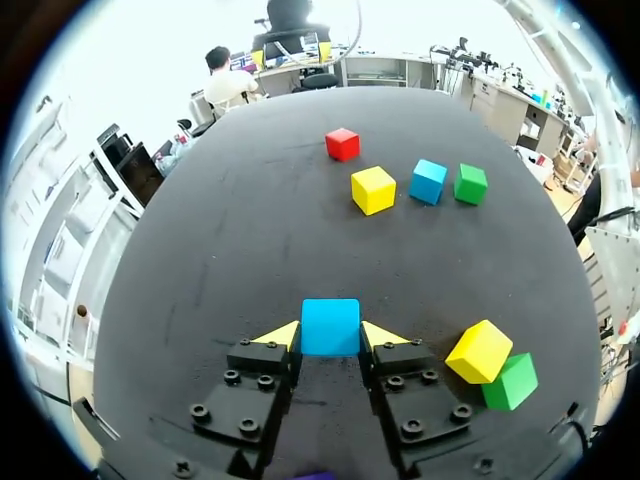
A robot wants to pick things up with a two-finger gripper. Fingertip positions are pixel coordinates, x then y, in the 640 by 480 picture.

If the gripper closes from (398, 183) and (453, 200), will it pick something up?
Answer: Yes

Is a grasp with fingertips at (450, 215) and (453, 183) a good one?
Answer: No

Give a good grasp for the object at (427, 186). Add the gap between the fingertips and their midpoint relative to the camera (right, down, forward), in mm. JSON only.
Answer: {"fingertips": [[403, 179], [450, 197]], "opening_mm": 54, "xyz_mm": [101, -59, 198]}

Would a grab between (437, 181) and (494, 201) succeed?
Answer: No

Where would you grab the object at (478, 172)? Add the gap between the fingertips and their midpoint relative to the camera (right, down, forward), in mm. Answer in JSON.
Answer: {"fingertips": [[442, 173], [491, 211]], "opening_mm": 73, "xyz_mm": [151, -59, 192]}

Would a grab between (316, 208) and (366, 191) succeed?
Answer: No

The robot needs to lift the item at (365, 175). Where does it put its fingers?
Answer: [[347, 188], [374, 217]]

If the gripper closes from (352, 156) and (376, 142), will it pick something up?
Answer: No

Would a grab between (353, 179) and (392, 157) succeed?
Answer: No

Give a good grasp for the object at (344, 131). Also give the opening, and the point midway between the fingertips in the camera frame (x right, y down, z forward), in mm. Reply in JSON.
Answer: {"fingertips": [[309, 150], [377, 153]], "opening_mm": 90, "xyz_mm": [16, -120, 251]}

